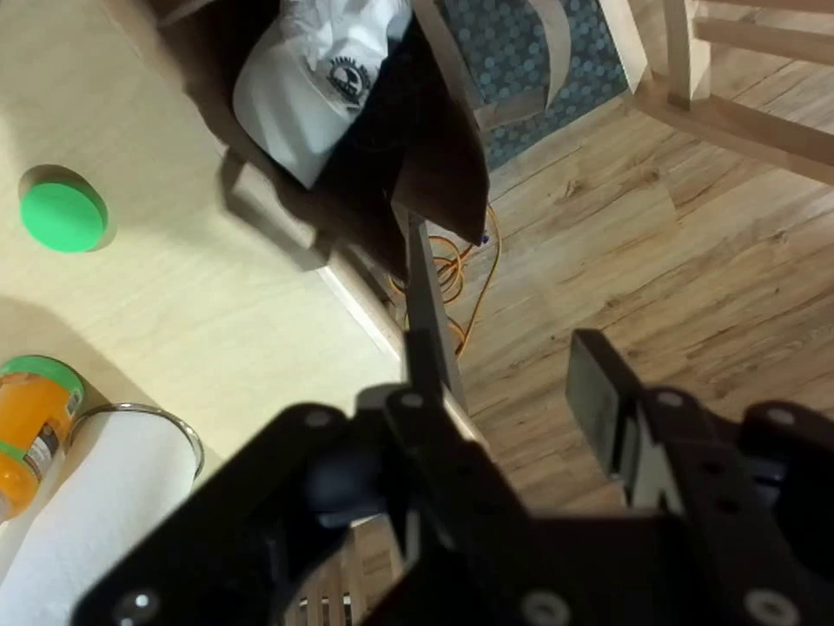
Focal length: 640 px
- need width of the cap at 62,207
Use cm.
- ~7.4 cm.
